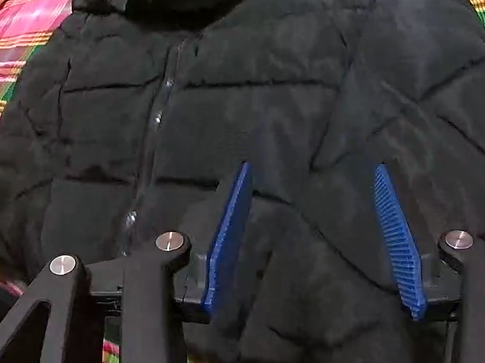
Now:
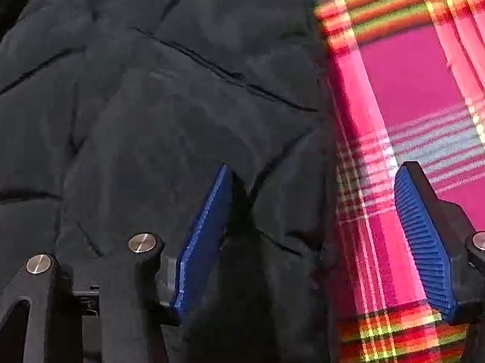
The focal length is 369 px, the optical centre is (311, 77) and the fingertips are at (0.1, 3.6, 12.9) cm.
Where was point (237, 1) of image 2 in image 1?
out of view
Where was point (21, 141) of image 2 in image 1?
[236, 140]
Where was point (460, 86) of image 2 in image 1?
out of view
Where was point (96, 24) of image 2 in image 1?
[349, 71]
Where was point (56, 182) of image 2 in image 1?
[283, 190]
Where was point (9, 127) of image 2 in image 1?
[219, 123]
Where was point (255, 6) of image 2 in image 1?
out of view
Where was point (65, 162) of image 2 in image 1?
[301, 176]
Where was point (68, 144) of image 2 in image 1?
[307, 163]
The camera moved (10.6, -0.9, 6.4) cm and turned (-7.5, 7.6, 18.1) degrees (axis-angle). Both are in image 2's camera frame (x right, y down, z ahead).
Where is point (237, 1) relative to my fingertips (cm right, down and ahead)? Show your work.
In image 1: out of view, so can't triangulate
Depth by eye ≈ 15.0 cm
Right of the camera = (x - centre x) · depth / focal length = (237 - 311) · 15.0 / 369 = -3.0 cm
Down from the camera = (y - centre y) · depth / focal length = (1 - 77) · 15.0 / 369 = -3.1 cm
Offset = (right, down, depth) - fingertips = (-3.0, -3.1, 15.0) - (0.1, 3.6, 12.9) = (-3.1, -6.7, 2.1) cm
If I closed now, would that point be between the fingertips? no
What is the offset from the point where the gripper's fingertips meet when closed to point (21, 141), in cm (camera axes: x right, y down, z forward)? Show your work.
In image 1: (236, 140)
Lens distortion: too large to triangulate
Depth by eye ≈ 16.6 cm
Right of the camera ≈ -17.1 cm
Down from the camera ≈ 3.8 cm
Offset = (right, down, depth) - fingertips = (-17.1, 3.8, 16.6) - (0.1, 3.6, 12.9) = (-17.2, 0.2, 3.7) cm
If I closed now, would that point be between the fingertips? no
